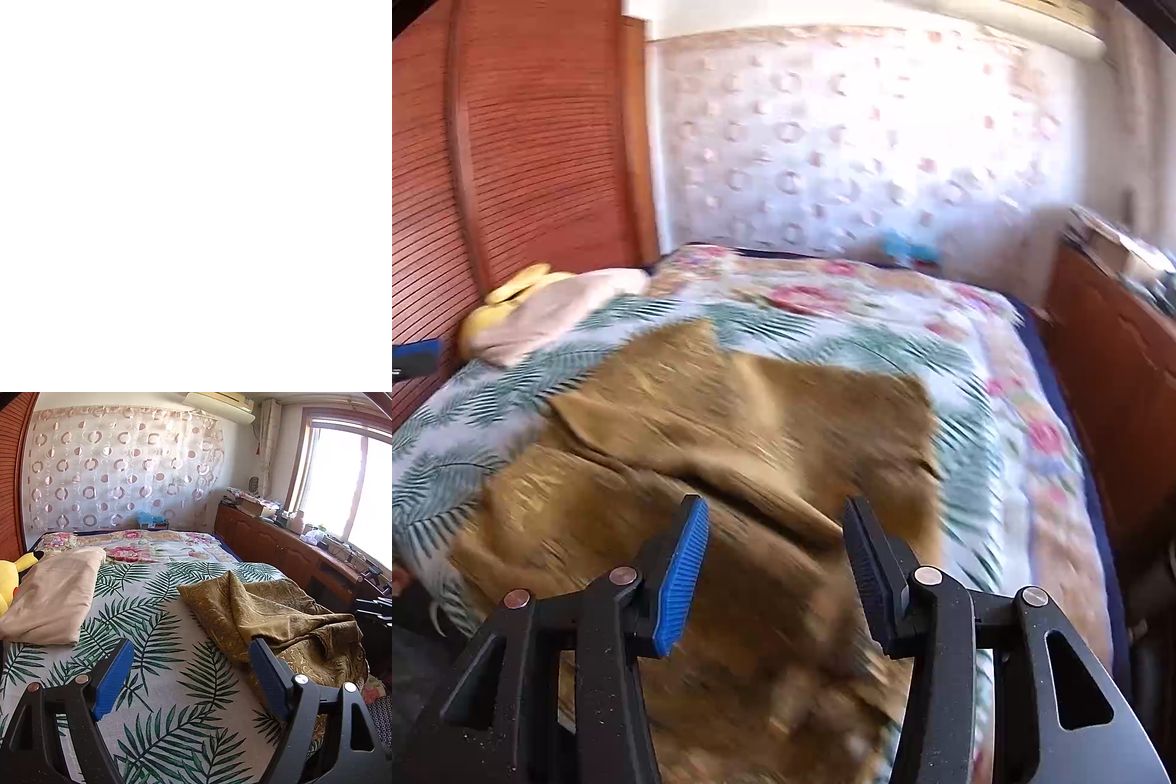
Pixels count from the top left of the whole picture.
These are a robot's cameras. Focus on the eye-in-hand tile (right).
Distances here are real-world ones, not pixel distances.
Q: distance between point 651,151 and point 826,279? Answer in a sentence.
Point 651,151 and point 826,279 are 4.8 feet apart.
Depth estimate for point 639,222, please. Answer in a sentence.
The distance between the camera and point 639,222 comes out to 4.5 feet.
Distance from camera to point 651,151 minus distance to point 632,190: what is it? Answer in a sentence.
Compared with point 632,190, point 651,151 is farther from the lens by 2.0 feet.
Let me check the distance from point 632,190 to point 659,173. Answer in a sentence.
The straight-line distance between point 632,190 and point 659,173 is 3.4 feet.
